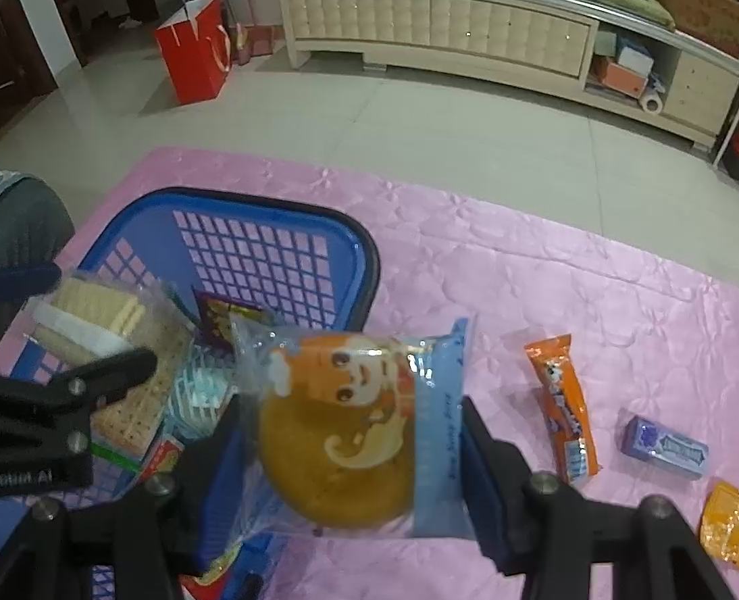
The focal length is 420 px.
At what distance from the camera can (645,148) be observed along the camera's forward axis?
1.12 meters

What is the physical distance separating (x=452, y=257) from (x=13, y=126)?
2.88 metres

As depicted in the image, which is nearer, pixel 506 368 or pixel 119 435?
pixel 119 435

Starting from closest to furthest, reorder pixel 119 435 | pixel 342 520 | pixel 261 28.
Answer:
pixel 342 520, pixel 119 435, pixel 261 28

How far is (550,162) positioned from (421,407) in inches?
46.88

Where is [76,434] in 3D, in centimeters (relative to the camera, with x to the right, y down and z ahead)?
(-9.1, 4.3, 10.1)

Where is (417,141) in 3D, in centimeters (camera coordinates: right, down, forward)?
(14.3, -46.5, 115.1)

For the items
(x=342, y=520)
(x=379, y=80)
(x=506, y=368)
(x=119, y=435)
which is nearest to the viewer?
(x=342, y=520)

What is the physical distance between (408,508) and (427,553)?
0.580ft

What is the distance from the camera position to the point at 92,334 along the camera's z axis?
6.14 inches

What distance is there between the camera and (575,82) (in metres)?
1.17

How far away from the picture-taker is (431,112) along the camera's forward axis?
4.039 feet

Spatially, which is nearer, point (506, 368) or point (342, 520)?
point (342, 520)

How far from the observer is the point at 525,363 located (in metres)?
0.30

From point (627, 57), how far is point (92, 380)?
5.158ft

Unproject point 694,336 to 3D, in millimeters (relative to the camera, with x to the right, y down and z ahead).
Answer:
(300, 34, 294)

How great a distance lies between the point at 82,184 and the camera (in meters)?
1.20

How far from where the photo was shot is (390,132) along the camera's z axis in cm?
118.1

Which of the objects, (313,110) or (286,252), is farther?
(313,110)

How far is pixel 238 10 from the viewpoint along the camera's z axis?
1568mm

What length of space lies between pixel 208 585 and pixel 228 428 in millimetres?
178

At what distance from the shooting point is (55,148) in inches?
55.55

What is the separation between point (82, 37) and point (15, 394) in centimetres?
425.5
